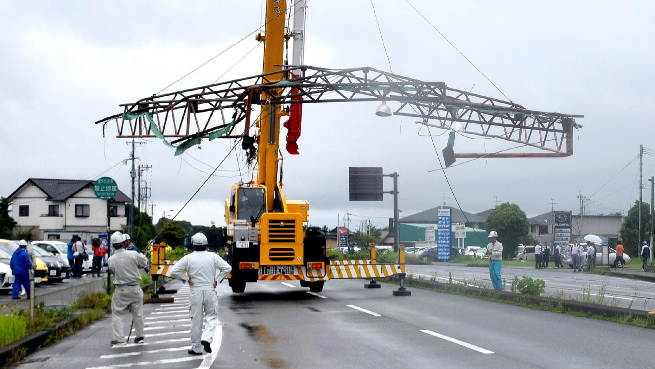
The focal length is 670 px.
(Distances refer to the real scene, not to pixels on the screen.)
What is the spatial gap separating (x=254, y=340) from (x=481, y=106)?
1087 centimetres

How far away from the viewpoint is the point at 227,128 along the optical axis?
63.9 ft

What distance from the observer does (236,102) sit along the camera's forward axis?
18969 millimetres

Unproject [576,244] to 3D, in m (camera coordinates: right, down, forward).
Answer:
(14.90, 3.58, 40.34)

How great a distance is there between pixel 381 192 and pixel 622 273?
13121 mm

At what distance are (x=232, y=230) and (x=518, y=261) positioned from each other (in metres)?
49.7

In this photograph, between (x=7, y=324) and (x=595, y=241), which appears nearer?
(x=7, y=324)

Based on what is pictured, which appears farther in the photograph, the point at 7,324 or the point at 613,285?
the point at 613,285

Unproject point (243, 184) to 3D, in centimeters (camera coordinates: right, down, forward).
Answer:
(-250, -1, 2009)

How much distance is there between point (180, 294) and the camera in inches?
854

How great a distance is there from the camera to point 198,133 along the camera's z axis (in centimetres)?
1925

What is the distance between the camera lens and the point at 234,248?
61.0ft

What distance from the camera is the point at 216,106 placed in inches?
747

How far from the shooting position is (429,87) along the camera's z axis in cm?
1858

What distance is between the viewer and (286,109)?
20297 millimetres

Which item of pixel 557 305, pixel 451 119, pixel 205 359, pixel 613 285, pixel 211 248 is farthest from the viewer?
pixel 211 248

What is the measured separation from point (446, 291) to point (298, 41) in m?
8.96

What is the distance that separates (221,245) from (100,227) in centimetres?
4947

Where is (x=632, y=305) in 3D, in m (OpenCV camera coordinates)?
(7.34, 2.92, 16.25)

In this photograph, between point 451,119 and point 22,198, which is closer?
point 451,119

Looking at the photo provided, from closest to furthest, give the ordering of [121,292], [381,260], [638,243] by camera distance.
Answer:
1. [121,292]
2. [381,260]
3. [638,243]

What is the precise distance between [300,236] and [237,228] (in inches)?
71.3

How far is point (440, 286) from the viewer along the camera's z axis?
21047 mm
